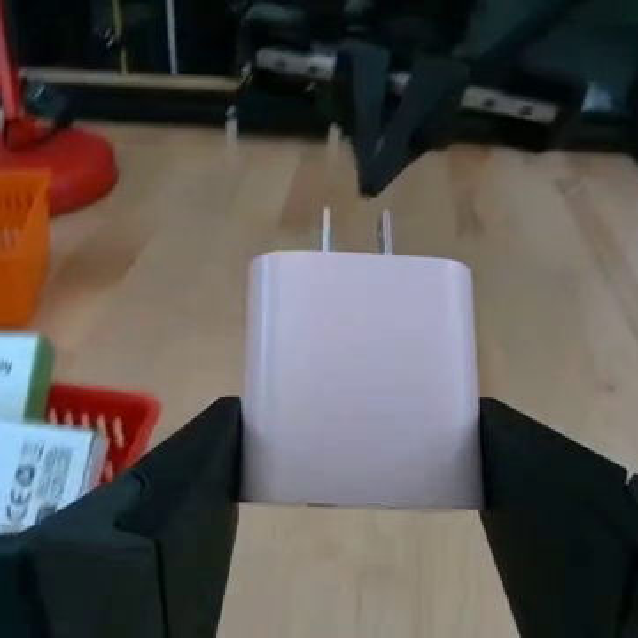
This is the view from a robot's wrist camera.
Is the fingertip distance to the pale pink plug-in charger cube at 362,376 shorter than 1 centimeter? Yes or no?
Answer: no
